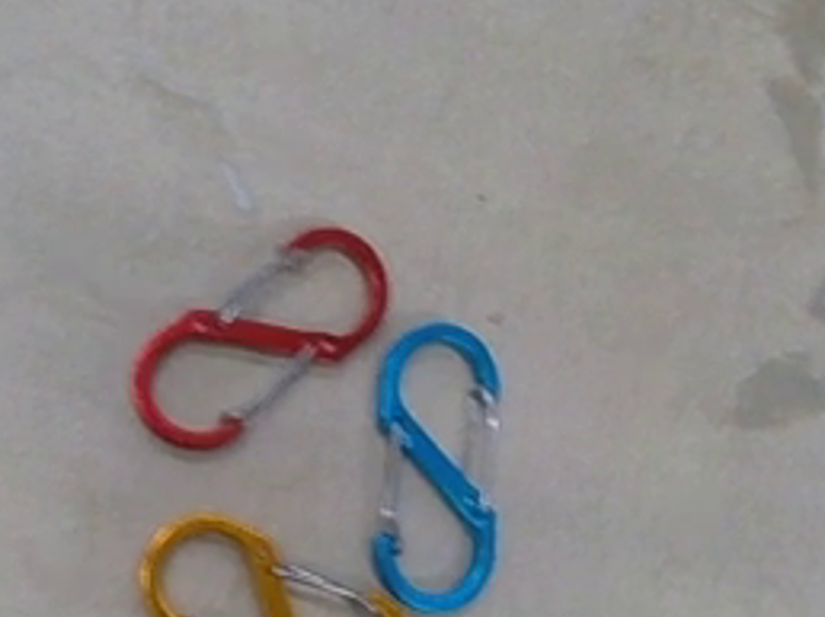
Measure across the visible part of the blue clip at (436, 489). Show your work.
Physical size ~ 5.1 cm
Endpoints: (431, 612), (443, 325)
Apparent size = sqrt((443 - 431)**2 + (612 - 325)**2) = 287 px
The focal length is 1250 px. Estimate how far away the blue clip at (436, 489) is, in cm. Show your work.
Depth = focal length * physical size / apparent size = 1250 * 5.1 / 287 = 22.2 cm
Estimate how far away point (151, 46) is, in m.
0.218
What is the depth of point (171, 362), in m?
0.216
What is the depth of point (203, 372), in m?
0.217
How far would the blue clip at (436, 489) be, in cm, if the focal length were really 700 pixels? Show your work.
Depth = focal length * physical size / apparent size = 700 * 5.1 / 287 = 12.4 cm
